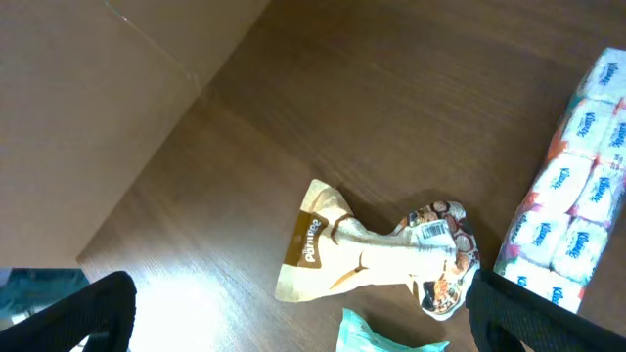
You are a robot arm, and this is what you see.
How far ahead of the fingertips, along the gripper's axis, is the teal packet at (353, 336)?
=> 15.9 centimetres or so.
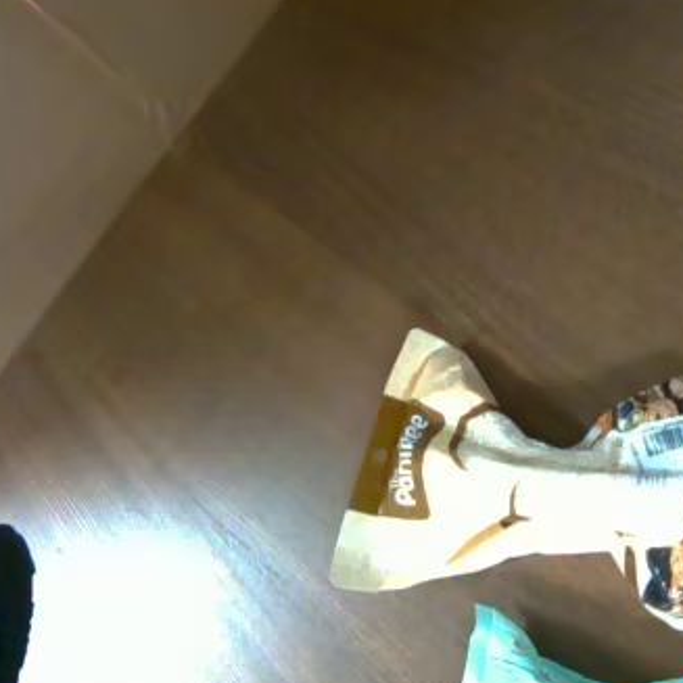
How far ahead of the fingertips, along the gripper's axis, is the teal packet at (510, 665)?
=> 15.6 centimetres or so.
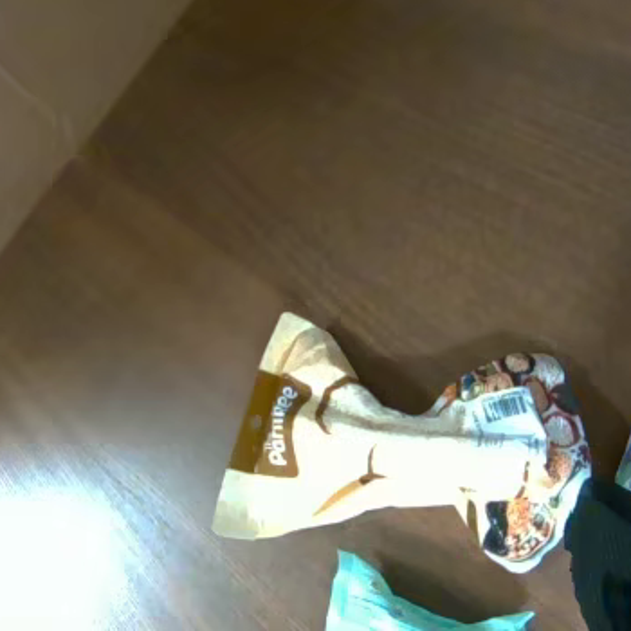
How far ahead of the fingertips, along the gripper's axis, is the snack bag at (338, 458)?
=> 21.2 centimetres or so.
